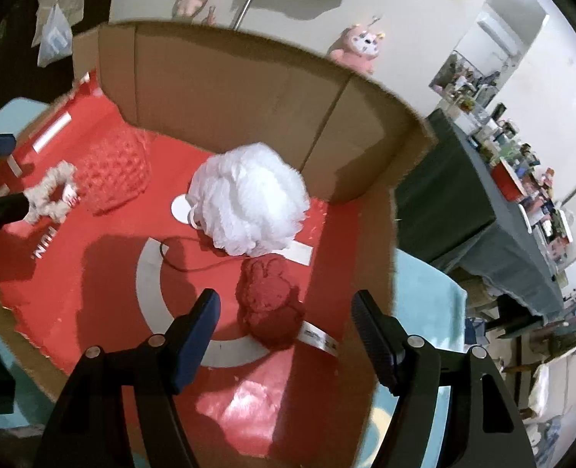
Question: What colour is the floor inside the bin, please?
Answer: The floor inside the bin is mostly red.

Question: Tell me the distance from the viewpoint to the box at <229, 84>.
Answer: 0.172 metres

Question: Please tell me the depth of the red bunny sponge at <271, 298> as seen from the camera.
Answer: 0.154 metres

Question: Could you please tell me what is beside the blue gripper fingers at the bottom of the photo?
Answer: The gripper fingers are black, not blue.

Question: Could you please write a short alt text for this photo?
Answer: Black gripper fingers reach over an open-topped bin holding several soft, puffy items.

